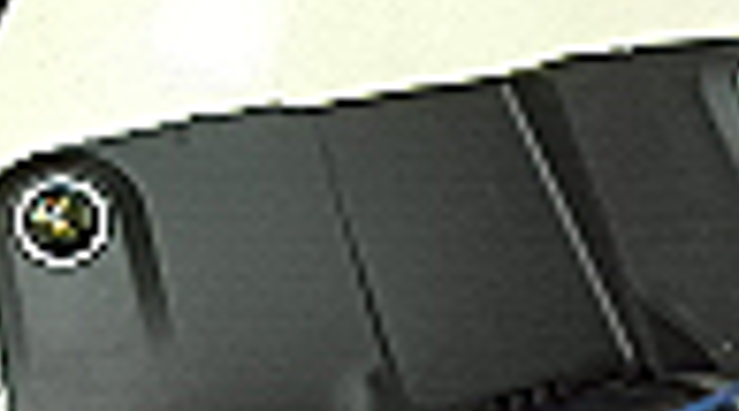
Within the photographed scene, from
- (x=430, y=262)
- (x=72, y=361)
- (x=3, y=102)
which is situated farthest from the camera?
(x=3, y=102)

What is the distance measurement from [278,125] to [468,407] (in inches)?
9.07

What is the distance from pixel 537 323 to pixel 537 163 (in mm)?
128

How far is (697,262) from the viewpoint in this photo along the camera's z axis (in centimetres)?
52.7

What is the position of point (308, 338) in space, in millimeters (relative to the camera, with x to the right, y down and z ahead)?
(-39, 84, 430)

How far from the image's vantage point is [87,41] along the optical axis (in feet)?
2.368

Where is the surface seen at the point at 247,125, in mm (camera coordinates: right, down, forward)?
(-83, -54, 466)

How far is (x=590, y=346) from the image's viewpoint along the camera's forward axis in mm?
509

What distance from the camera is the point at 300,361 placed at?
42.5cm

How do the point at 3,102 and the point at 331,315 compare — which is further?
the point at 3,102

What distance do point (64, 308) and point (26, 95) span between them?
38.8cm

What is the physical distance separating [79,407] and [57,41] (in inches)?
18.36

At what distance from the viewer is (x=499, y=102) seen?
565 millimetres

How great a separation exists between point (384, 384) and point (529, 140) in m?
0.238

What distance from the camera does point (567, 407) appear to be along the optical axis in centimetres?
45.5

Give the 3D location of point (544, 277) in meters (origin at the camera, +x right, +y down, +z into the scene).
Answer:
(0.128, 0.054, 0.520)

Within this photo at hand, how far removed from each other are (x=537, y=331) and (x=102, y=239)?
0.999ft

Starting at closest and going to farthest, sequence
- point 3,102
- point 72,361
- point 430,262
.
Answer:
point 72,361 → point 430,262 → point 3,102

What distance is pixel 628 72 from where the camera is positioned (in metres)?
0.567

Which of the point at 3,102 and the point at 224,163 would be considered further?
the point at 3,102

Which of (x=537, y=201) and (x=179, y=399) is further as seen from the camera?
(x=537, y=201)

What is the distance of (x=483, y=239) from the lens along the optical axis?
51.6 centimetres

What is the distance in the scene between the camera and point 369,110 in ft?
1.730
